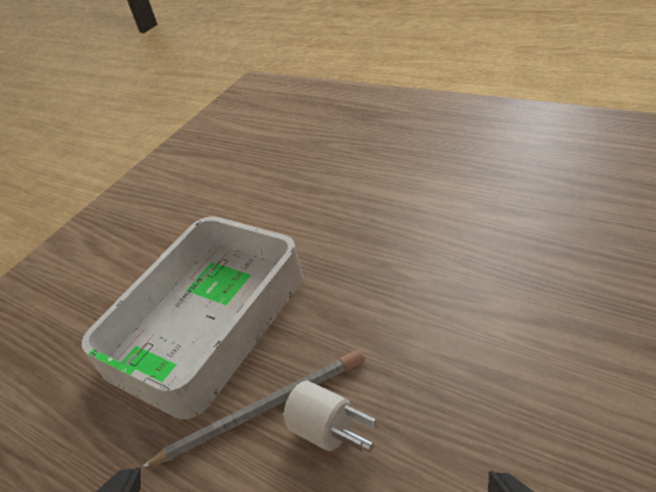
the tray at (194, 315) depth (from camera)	36.0 cm
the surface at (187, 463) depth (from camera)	28.9 cm
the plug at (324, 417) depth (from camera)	26.7 cm
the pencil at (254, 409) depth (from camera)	29.9 cm
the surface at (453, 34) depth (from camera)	216.8 cm
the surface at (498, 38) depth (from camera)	208.1 cm
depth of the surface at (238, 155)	49.5 cm
